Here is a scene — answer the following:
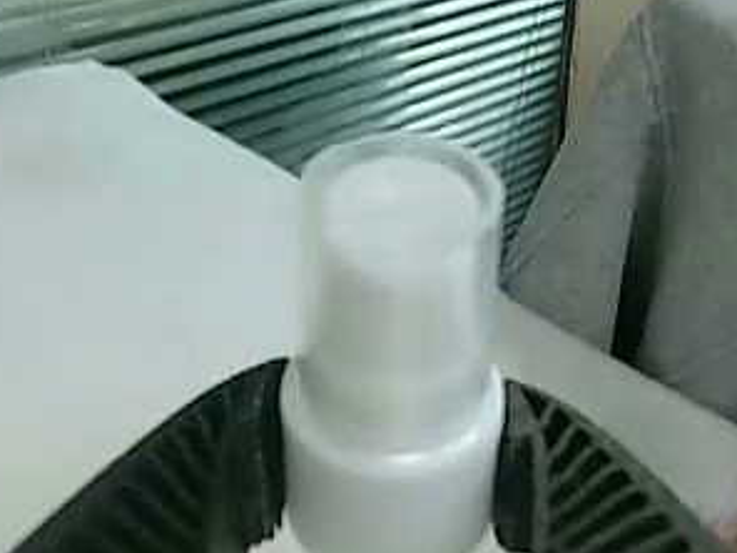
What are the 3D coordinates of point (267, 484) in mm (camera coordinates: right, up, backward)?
(-11, -23, -124)

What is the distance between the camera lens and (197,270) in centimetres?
59.4

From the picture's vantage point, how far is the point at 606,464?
0.382 ft

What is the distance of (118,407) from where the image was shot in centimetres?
50.5

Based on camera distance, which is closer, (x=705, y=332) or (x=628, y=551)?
(x=628, y=551)

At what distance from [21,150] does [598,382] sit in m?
0.361

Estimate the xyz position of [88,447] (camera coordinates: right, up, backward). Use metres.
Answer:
(-0.118, -0.072, -0.484)

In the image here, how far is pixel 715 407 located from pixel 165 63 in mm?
553

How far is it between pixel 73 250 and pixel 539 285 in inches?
9.92

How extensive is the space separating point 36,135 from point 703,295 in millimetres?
403

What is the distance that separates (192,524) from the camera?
0.350ft

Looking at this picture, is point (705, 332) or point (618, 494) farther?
point (705, 332)

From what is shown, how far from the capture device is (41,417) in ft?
1.621

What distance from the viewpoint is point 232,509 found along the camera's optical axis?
11.5cm

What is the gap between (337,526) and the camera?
0.128 m

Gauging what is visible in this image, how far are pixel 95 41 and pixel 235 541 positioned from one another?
815 millimetres

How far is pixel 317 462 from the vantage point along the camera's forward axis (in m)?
0.124

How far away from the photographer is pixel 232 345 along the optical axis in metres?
0.549

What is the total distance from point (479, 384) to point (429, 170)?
2.5 cm

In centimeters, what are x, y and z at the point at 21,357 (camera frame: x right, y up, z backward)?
(-15.9, -3.7, -52.5)
